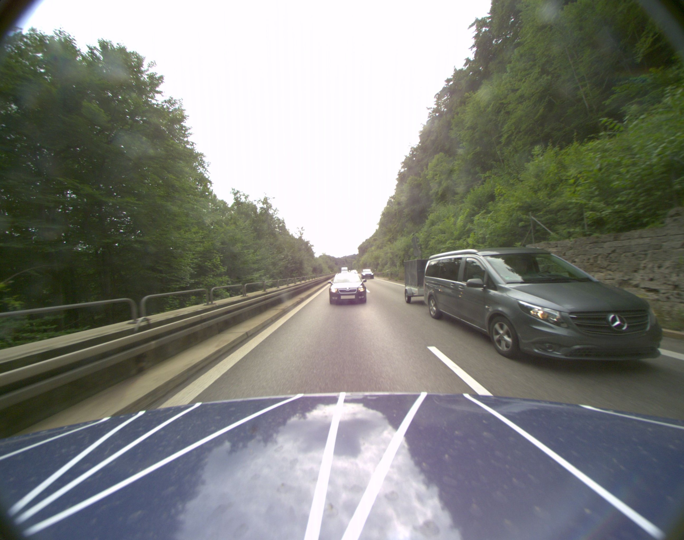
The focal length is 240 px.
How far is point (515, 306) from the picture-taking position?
539 cm

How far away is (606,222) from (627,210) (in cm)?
129

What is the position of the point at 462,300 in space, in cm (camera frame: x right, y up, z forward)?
(275, -63, 552)

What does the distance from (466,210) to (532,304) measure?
16.0 meters

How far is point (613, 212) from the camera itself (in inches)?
277

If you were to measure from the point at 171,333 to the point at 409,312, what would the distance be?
734 centimetres

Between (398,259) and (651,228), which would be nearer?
(651,228)

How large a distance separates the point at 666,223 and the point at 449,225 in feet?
45.2

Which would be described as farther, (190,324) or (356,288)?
(356,288)

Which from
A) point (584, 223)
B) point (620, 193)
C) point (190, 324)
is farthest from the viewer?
point (584, 223)

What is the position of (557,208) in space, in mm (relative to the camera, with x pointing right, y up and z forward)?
(7816, 2349, 8772)

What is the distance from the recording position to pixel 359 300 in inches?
515

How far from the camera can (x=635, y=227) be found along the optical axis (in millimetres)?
7401

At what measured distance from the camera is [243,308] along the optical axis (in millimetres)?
7033

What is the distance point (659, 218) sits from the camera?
236 inches

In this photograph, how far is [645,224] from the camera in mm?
6508

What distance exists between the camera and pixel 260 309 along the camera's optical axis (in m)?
8.34

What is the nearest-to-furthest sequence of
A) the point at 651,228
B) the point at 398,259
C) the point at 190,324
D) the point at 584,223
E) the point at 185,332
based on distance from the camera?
the point at 185,332 < the point at 190,324 < the point at 651,228 < the point at 584,223 < the point at 398,259

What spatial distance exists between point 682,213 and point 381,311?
808cm

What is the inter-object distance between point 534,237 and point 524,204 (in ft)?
5.53

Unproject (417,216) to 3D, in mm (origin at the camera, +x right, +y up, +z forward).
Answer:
(19100, 14576, 62058)

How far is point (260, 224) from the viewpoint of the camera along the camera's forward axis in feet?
121
